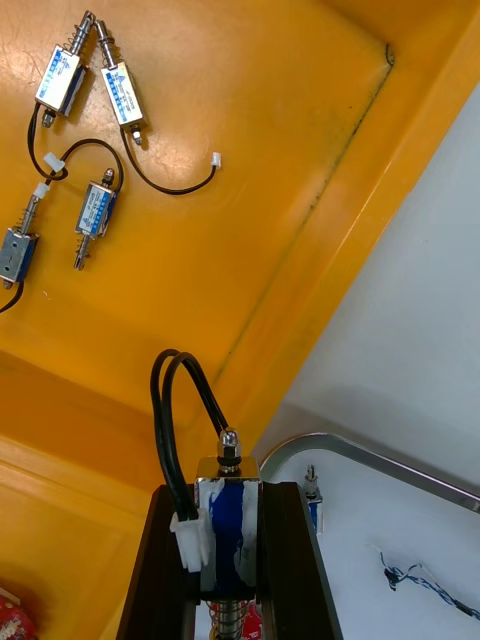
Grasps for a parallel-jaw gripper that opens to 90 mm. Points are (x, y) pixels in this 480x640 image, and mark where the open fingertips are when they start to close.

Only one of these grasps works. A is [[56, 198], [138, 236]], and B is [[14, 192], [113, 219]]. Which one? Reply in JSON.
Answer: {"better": "A", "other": "blocked"}

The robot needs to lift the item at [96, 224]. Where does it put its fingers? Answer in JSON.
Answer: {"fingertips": [[67, 202], [129, 228]]}

